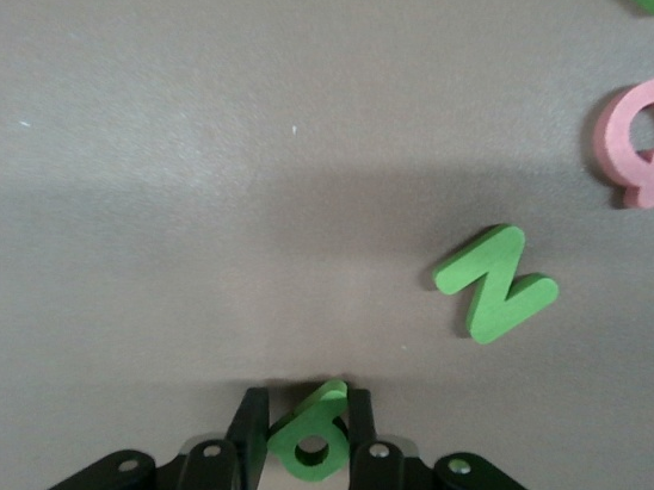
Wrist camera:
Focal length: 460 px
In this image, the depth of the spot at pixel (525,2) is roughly 0.142 metres.
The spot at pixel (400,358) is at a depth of 0.160 metres.
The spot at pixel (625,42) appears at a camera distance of 0.142 metres.
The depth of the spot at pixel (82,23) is 0.149 metres.
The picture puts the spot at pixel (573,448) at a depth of 0.162 metres.
